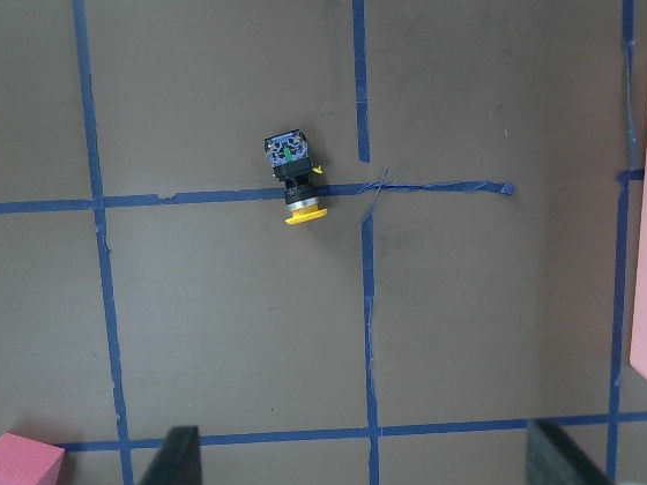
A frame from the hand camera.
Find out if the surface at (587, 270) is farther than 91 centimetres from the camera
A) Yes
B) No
B
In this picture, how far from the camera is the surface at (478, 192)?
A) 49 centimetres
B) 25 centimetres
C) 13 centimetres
A
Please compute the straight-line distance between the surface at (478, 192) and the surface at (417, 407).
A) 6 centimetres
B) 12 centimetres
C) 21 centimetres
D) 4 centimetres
C
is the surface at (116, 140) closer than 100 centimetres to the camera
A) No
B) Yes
B
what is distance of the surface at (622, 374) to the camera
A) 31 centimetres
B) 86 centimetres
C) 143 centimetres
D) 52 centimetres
D
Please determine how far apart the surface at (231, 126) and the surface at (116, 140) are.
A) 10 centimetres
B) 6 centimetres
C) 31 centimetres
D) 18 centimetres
A
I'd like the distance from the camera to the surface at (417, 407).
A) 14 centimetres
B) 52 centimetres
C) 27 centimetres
B
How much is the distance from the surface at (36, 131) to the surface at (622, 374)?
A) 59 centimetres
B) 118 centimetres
A
